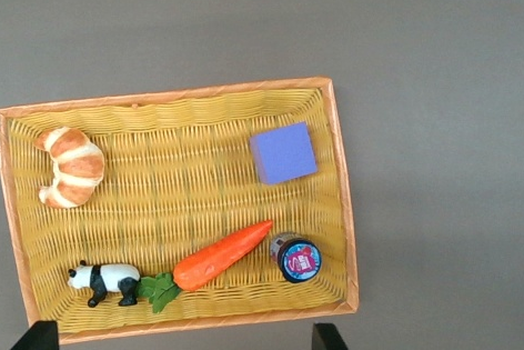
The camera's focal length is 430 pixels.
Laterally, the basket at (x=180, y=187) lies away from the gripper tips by 32 mm to the left.
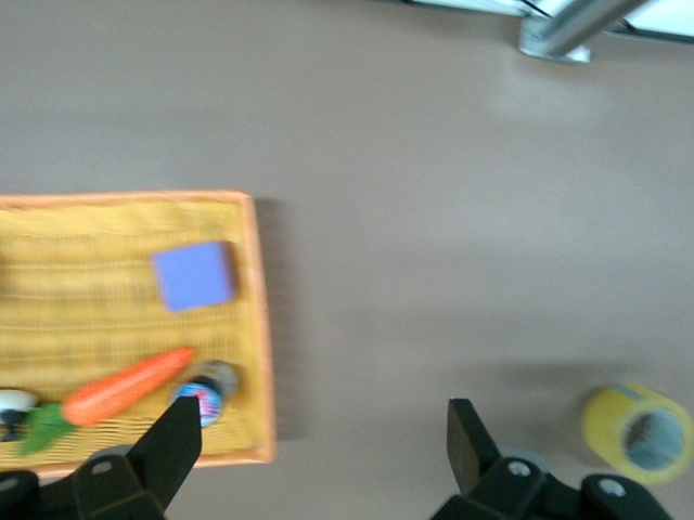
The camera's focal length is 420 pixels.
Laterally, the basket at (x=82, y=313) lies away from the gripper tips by 291 mm to the left.
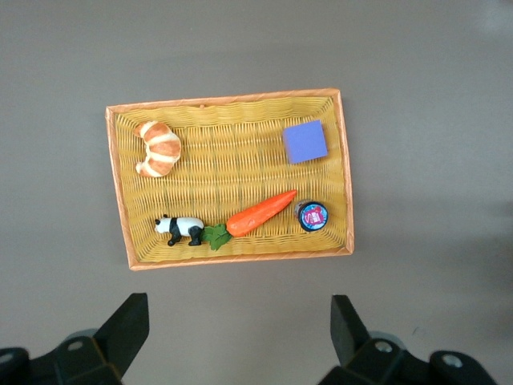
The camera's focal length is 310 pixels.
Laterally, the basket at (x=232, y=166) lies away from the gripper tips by 40 mm to the left.
